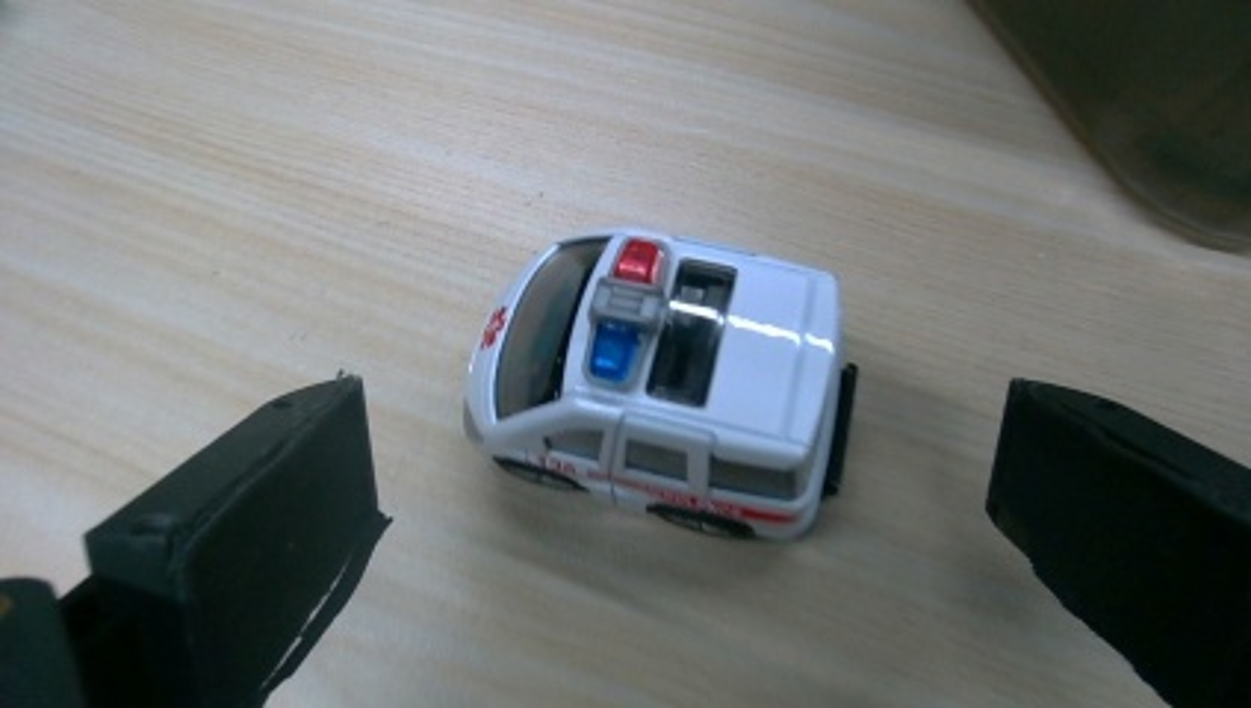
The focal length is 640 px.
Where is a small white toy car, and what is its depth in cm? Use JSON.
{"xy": [662, 382], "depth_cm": 9.4}
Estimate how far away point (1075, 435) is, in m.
0.074
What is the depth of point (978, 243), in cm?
13.3
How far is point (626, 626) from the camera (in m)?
0.111
